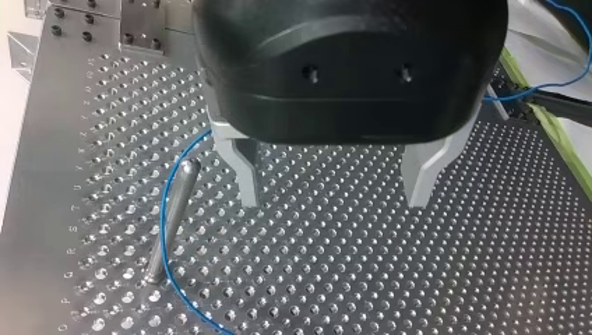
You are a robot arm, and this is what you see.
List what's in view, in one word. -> Gripper, pegboard, rod, cable
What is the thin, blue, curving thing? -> It is a blue cable or tube.
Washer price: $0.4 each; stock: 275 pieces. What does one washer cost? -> One washer costs $0.4.
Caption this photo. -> A robot gripper hovers over a metal board full of holes, with a metal rod and a blue cable nearby.
What depth would a depth sensor at the camera report for the surface at (330, 200)? Answer in millimeters. -> 475 mm
Depth reading at the point at (172, 222)? Answer in millimeters. -> 282 mm
Depth estimate for the surface at (312, 215), please. Answer in millimeters. -> 456 mm
